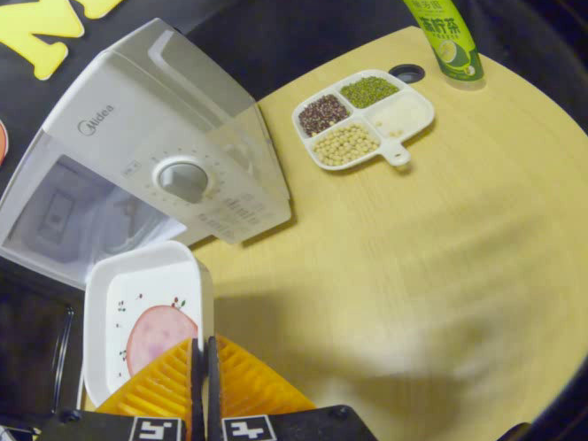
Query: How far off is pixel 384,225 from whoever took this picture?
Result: about 253 millimetres
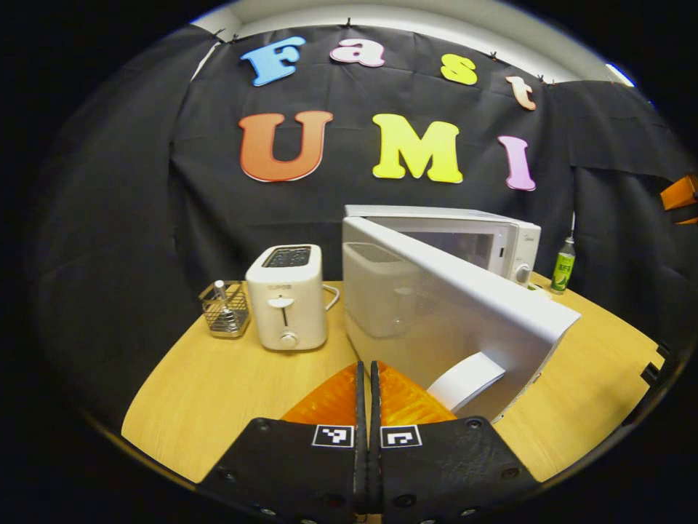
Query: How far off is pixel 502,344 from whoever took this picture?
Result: about 93 millimetres
